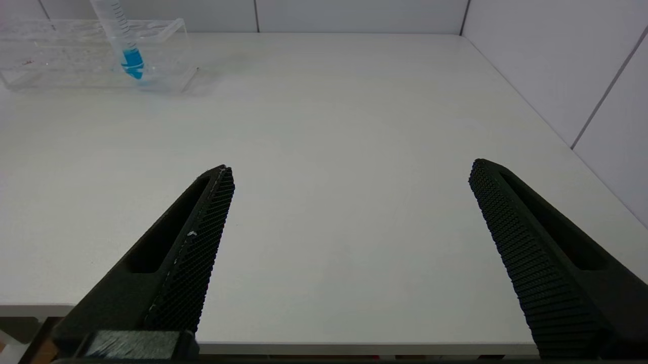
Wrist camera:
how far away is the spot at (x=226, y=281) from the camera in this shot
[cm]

approximately 25.9 centimeters

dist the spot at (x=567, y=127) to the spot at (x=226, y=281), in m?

approximately 0.418 meters

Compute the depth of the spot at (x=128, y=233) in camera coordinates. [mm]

approximately 295 millimeters

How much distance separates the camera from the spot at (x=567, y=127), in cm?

approximately 39.2 centimeters

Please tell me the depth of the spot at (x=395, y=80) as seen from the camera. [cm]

approximately 52.8 centimeters

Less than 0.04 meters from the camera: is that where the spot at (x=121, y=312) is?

no

